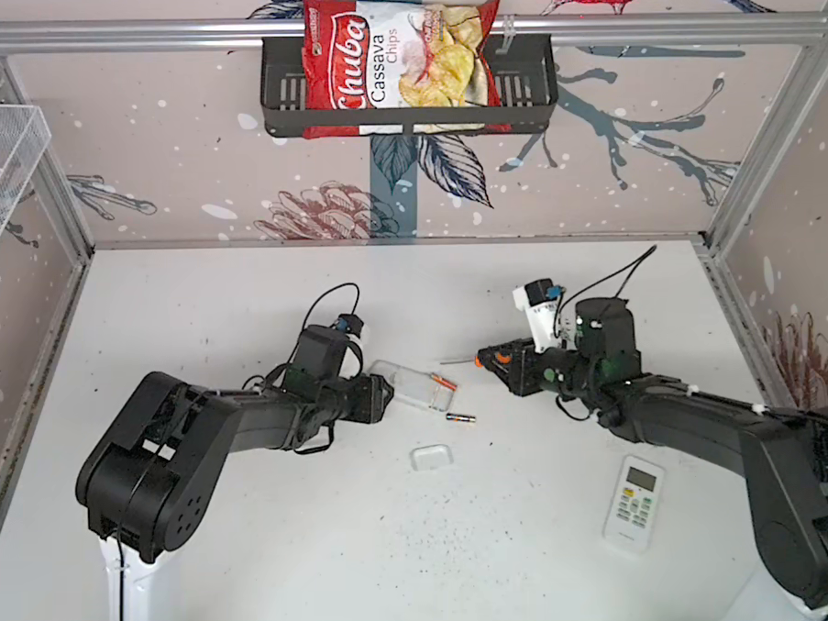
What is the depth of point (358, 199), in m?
1.216
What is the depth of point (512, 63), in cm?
93.5
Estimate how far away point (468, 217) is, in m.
1.247
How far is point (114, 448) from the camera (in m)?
0.552
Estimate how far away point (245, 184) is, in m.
1.187
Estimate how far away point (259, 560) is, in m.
0.869
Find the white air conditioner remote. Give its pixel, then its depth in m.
(633, 507), 0.894 m
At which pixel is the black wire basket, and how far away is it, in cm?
(528, 73), 96.1 cm
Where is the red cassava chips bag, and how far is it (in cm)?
(357, 56), 88.4 cm
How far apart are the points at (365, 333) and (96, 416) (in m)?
0.443
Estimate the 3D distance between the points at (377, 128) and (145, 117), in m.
0.412
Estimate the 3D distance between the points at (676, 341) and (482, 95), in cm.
53.2
